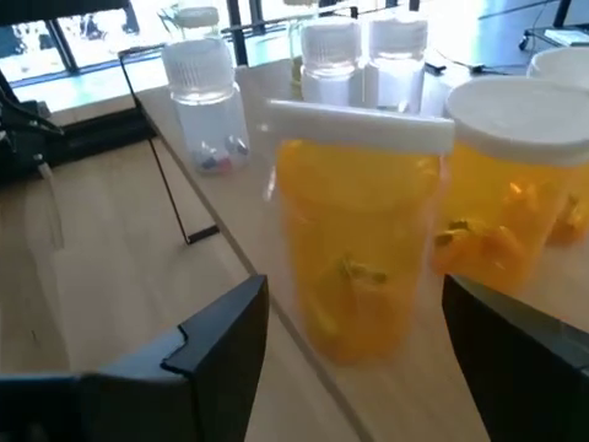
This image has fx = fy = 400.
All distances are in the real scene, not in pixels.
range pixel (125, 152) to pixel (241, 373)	52.1 cm
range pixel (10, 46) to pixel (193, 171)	361.9 cm
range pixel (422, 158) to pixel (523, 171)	3.3 cm
